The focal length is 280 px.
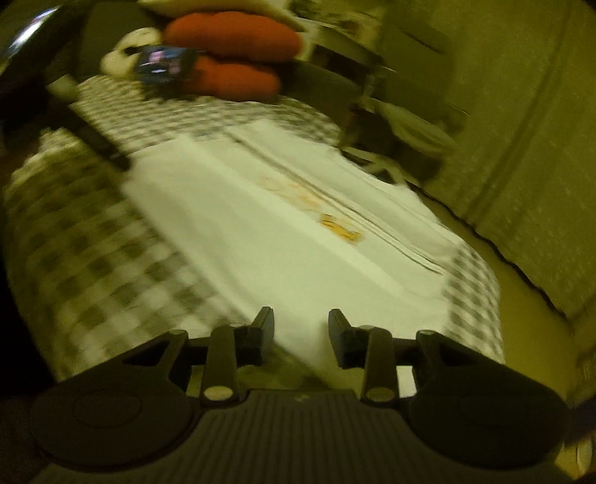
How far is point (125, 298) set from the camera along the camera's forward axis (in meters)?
0.157

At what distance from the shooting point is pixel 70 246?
0.537 ft

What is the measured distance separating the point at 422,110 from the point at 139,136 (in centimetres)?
165.3

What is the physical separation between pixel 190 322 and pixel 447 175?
1878mm

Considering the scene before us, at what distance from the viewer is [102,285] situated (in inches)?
6.12

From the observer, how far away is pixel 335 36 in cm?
105.7

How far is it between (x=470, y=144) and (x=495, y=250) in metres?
0.742

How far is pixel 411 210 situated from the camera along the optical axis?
369 mm

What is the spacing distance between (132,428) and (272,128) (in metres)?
0.438

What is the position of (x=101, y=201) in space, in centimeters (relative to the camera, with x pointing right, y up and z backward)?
(-18.3, 4.2, -20.7)

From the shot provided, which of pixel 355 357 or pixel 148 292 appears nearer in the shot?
pixel 355 357

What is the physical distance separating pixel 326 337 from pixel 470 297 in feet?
0.724

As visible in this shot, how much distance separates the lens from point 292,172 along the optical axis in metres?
0.339

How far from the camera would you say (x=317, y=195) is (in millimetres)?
326

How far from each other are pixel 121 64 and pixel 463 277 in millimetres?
872

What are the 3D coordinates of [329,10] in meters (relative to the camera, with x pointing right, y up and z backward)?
(0.201, 1.578, -1.332)

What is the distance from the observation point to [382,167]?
1522mm

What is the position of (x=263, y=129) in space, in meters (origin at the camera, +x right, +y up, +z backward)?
(-0.055, 0.183, -0.399)

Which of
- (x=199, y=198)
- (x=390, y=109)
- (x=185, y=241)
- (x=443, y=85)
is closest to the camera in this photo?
(x=185, y=241)

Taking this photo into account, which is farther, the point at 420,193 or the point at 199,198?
the point at 420,193

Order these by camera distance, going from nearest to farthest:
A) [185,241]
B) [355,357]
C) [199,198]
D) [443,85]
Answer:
[355,357] → [185,241] → [199,198] → [443,85]

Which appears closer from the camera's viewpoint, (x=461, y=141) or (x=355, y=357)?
(x=355, y=357)

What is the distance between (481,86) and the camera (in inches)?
49.41
